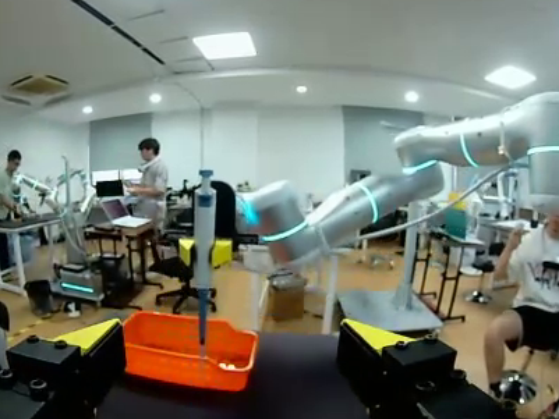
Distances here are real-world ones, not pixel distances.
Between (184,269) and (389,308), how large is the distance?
176.8 centimetres

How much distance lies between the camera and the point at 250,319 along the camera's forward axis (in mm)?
2355

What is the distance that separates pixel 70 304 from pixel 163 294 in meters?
0.894

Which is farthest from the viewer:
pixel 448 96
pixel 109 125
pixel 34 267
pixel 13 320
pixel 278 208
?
pixel 109 125

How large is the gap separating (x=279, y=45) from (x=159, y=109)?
10.224ft

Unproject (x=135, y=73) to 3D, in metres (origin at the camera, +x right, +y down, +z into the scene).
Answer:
(-1.853, -1.874, 3.334)

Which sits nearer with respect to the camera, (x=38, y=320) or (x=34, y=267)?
(x=38, y=320)

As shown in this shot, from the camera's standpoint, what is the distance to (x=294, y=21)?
7.890ft

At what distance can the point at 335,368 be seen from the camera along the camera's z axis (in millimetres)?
582

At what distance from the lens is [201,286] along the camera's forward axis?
353mm

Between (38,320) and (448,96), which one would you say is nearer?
(38,320)

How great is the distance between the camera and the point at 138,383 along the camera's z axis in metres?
0.466

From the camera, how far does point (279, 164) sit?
5.323 metres

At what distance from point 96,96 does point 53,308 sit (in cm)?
327.6

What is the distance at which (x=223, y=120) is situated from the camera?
5143 mm

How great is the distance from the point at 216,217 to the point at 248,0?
2333 millimetres

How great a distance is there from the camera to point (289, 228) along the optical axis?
0.599 meters

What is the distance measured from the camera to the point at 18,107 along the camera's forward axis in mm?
3374

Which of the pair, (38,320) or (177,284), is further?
(177,284)

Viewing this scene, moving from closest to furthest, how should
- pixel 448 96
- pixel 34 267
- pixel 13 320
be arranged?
pixel 13 320, pixel 34 267, pixel 448 96

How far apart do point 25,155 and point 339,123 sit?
5777mm

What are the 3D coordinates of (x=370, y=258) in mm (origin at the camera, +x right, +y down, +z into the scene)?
(1391, 723, 4322)

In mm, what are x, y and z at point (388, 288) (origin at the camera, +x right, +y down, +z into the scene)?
(1245, 870, 3097)
